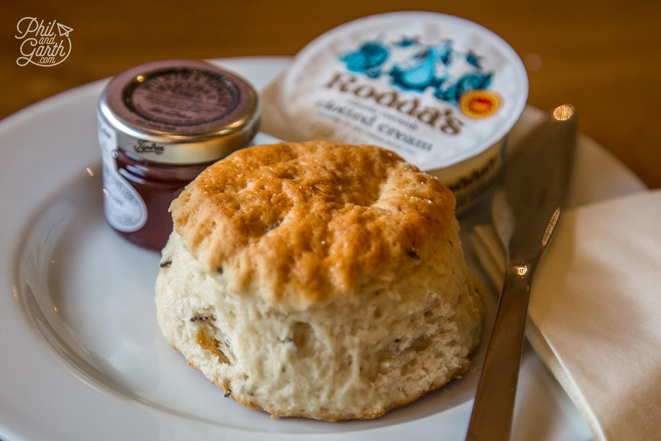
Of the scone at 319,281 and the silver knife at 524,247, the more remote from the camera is the silver knife.
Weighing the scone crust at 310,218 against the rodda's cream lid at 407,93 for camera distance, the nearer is the scone crust.
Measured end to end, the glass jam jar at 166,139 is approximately 51 mm.
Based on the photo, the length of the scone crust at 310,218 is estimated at 60 mm.
